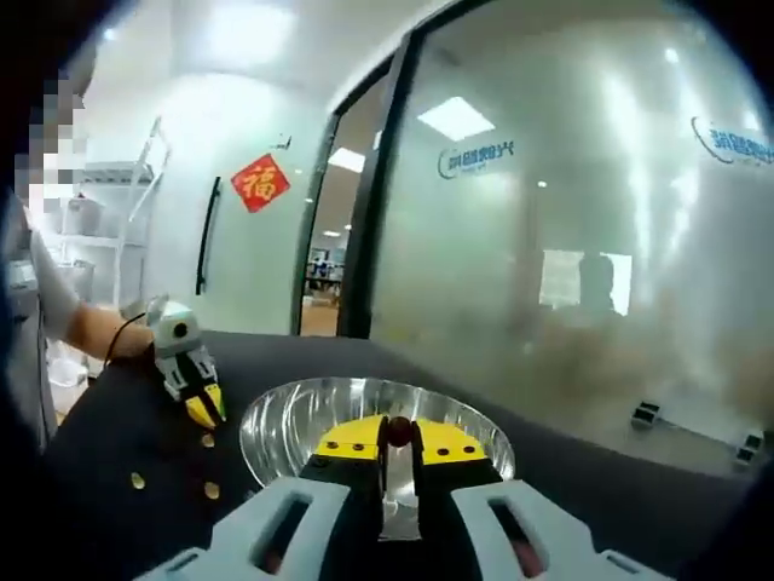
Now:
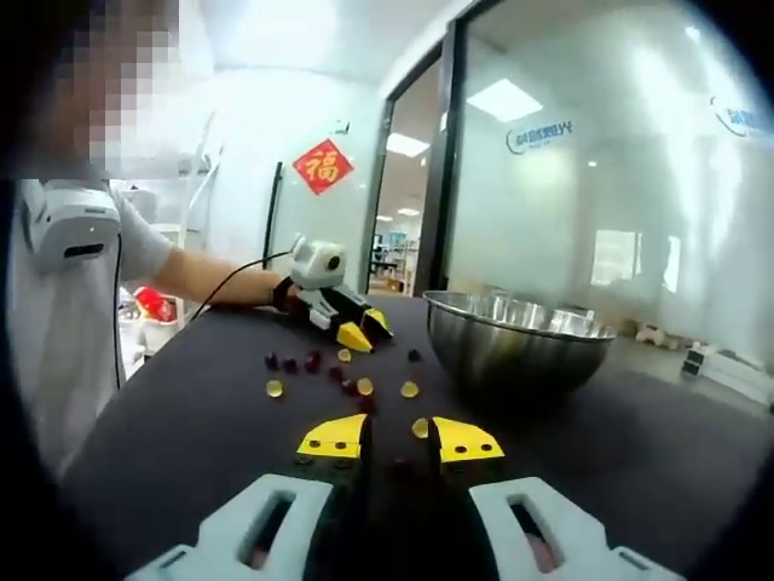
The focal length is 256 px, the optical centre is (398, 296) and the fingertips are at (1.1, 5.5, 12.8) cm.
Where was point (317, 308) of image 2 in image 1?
[168, 379]
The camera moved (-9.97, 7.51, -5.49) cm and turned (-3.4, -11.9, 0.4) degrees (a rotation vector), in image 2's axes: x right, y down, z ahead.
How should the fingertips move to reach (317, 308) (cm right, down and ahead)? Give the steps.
Same point in image 1: (168, 379)
Lens distortion: too large to triangulate
Estimated depth ≈ 34.5 cm
Right of the camera ≈ -11.3 cm
Down from the camera ≈ 1.6 cm
From the fingertips = (right, down, depth) - fingertips = (-11.3, 1.6, 34.5) - (1.1, 5.5, 12.8) = (-12.4, -3.9, 21.7) cm
Is that point where the fingertips would close? no
